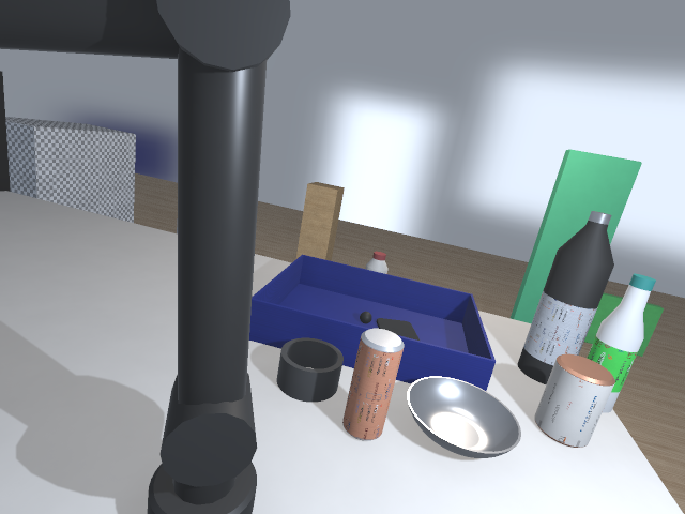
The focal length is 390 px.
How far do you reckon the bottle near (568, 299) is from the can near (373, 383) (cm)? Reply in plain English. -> The distance is about 40.7 centimeters.
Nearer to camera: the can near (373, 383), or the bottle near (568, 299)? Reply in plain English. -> It's the can.
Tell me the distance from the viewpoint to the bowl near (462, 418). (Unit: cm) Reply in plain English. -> Looks like 56.7 centimeters.
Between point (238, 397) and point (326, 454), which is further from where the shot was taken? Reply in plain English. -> Farther: point (326, 454)
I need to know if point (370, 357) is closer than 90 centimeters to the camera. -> yes
